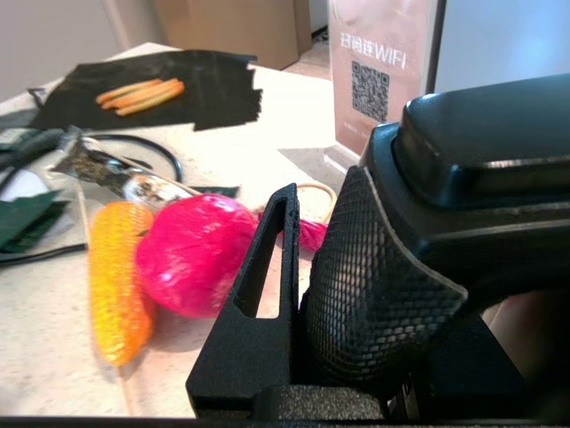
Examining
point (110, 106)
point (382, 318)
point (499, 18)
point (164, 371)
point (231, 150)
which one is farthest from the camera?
point (499, 18)

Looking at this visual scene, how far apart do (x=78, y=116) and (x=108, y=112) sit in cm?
4.0

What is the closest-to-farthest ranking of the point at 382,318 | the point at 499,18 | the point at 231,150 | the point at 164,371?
the point at 382,318 → the point at 164,371 → the point at 231,150 → the point at 499,18

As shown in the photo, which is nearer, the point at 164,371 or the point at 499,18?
the point at 164,371

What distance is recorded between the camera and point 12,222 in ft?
1.110

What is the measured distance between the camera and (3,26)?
52.99 inches

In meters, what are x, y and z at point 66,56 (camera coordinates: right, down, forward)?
(-0.855, -0.617, 1.540)

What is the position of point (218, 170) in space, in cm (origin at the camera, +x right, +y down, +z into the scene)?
(-6.9, -4.4, 40.2)

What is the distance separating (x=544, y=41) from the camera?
1.250 m

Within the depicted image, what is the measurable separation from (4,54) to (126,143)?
1.285m

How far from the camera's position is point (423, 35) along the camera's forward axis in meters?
0.252

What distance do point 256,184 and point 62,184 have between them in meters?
0.204

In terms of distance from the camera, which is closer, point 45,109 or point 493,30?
point 45,109

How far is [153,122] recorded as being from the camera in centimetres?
49.4

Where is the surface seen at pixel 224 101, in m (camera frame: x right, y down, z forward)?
(-0.080, -0.150, 0.520)

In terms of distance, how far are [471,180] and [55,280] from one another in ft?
1.092

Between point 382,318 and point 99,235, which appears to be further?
point 99,235

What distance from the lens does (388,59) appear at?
11.31 inches

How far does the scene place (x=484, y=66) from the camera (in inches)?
55.98

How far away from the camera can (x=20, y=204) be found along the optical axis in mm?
370

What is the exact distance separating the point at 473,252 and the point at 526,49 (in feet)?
5.245

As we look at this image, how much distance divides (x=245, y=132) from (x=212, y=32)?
2.173m

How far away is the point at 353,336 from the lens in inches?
2.61
